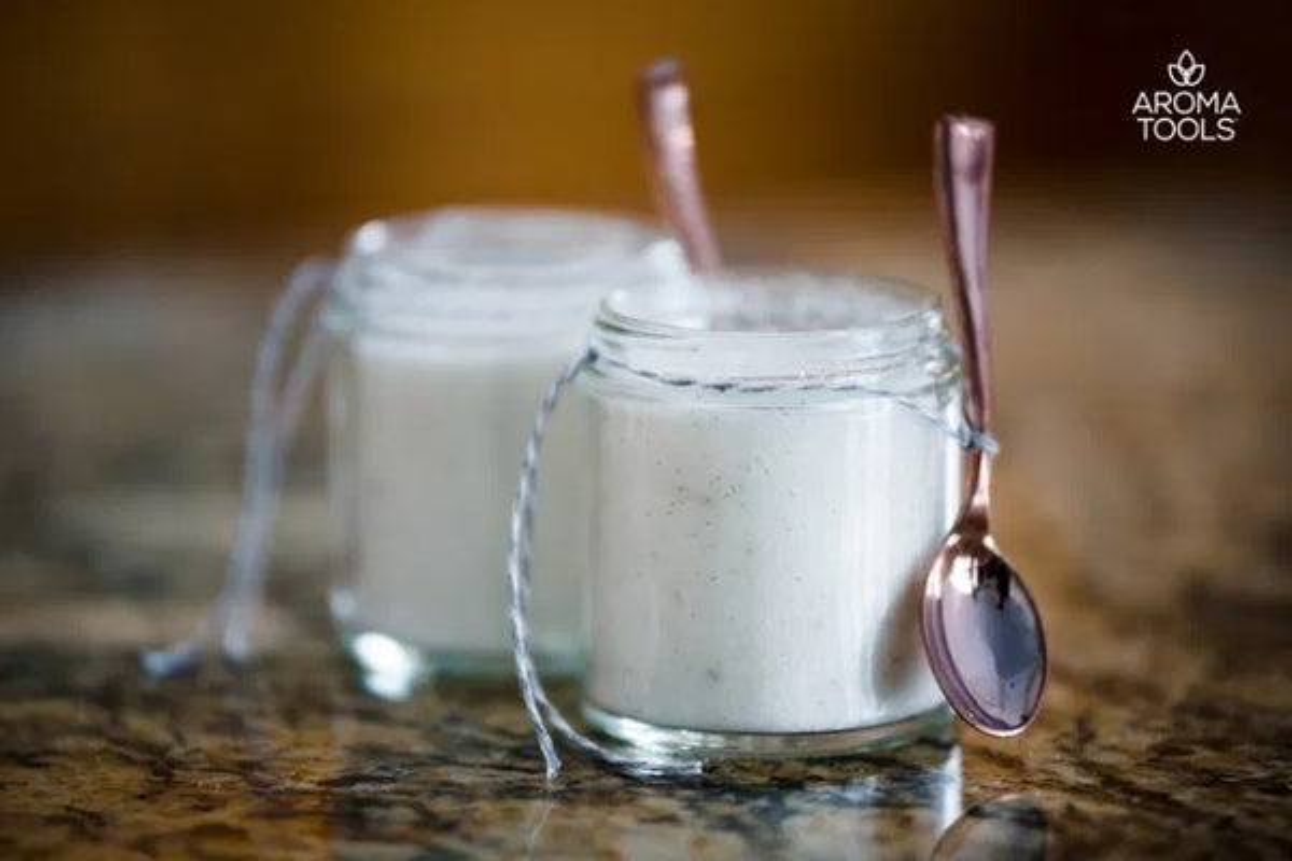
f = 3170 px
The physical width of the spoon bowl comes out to 2 centimetres.
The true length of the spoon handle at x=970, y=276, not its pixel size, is 7 centimetres.
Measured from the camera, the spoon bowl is 51 centimetres away.
